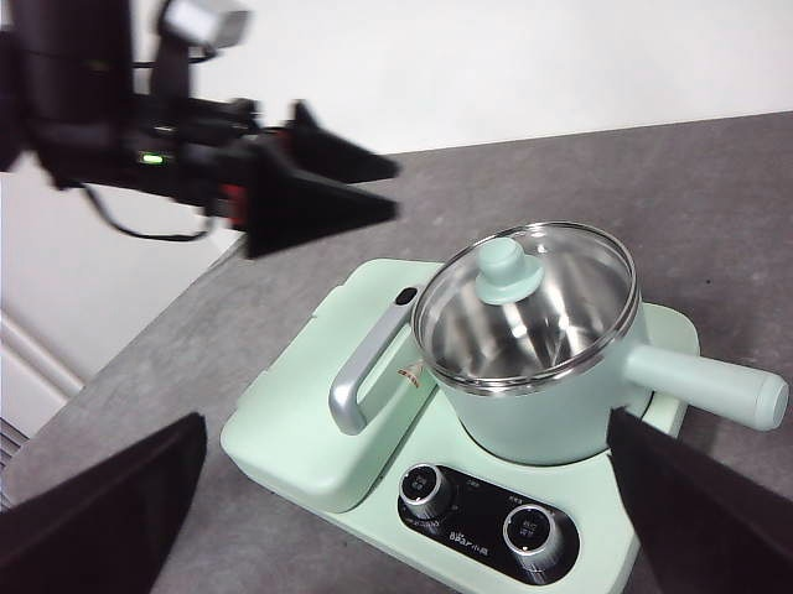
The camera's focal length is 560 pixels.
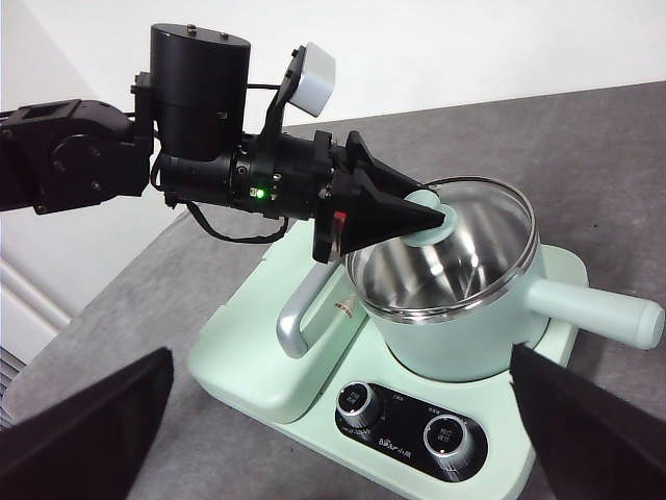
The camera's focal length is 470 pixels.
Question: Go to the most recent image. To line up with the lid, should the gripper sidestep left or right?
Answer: right

